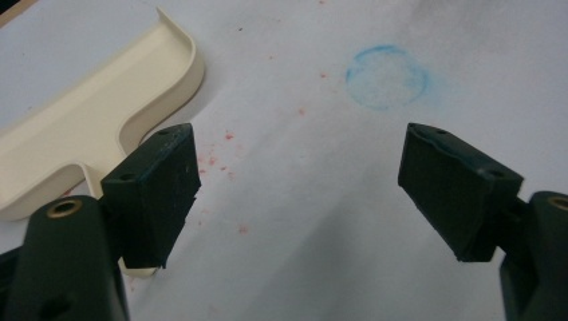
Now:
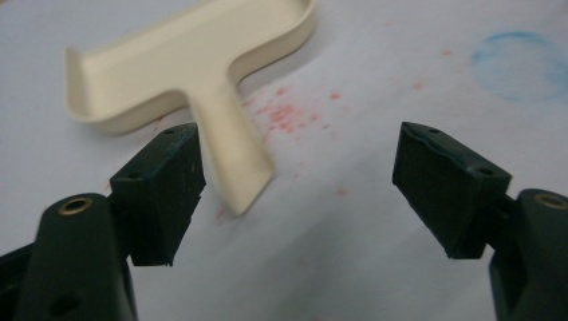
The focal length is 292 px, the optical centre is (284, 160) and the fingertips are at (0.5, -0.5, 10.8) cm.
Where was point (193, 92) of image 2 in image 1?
[86, 165]
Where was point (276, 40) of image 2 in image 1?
[167, 94]
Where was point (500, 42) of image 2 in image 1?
[365, 57]
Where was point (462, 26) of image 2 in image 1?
[333, 48]
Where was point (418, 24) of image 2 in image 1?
[296, 53]
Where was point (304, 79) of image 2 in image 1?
[200, 125]
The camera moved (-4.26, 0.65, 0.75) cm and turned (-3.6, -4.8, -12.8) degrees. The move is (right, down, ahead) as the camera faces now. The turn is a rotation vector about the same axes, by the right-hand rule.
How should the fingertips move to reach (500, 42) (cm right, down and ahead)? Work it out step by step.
Match in image 1: (365, 57)
Lens distortion: small
Without the rotation = (365, 57) rotated by (3.6, 4.8, 12.8) degrees = (418, 57)
Shift in x = 418 - 500 = -82 px
Pixels from centre = 418 - 284 = 134 px
Depth = (focal length × move right - pixels from centre × move ahead) / shift = (292 × (-4.26) - 134 × 0.75) / (-82) = (-1243.92 - 100.5) / (-82) = -1344.42 / (-82) = 16.4 cm
Right of the camera ≈ 12.3 cm
Down from the camera ≈ -6.7 cm
Offset = (right, down, depth) - fingertips = (12.3, -6.7, 16.4) - (0.5, -0.5, 10.8) = (11.8, -6.2, 5.6) cm
Between the fingers? no
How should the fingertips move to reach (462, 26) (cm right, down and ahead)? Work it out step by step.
Match in image 1: (333, 48)
Lens distortion: small
Without the rotation = (333, 48) rotated by (3.6, 4.8, 12.8) degrees = (387, 41)
Shift in x = 387 - 462 = -75 px
Pixels from centre = 387 - 284 = 103 px
Depth = (focal length × move right - pixels from centre × move ahead) / shift = (292 × (-4.26) - 103 × 0.75) / (-75) = (-1243.92 - 77.25) / (-75) = -1321.17 / (-75) = 17.6 cm
Right of the camera ≈ 10.9 cm
Down from the camera ≈ -8.2 cm
Offset = (right, down, depth) - fingertips = (10.9, -8.2, 17.6) - (0.5, -0.5, 10.8) = (10.4, -7.7, 6.8) cm
Between the fingers? no
